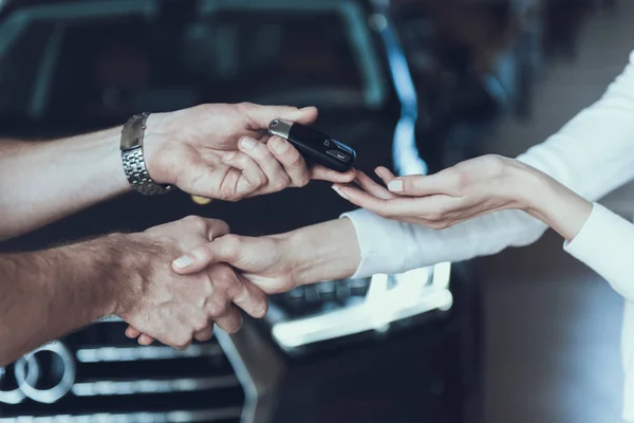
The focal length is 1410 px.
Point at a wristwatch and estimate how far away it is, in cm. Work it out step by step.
Position in the image: (137, 158)
Edge pixels: (129, 118), (147, 195)
Size in the image = sqrt((147 - 129)^2 + (195 - 118)^2) = 79 px
Real size ≈ 6.0 cm
Depth = focal length * real size / size in the image = 1410 * 6.0 / 79 = 107.1 cm
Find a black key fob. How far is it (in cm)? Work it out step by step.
Position in the image: (315, 145)
Edge pixels: (271, 123), (353, 164)
Size in the image = sqrt((353 - 271)^2 + (164 - 123)^2) = 92 px
Real size ≈ 6.5 cm
Depth = focal length * real size / size in the image = 1410 * 6.5 / 92 = 99.6 cm
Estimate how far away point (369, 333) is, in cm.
116.7
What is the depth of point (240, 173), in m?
1.042
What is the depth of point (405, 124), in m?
1.376
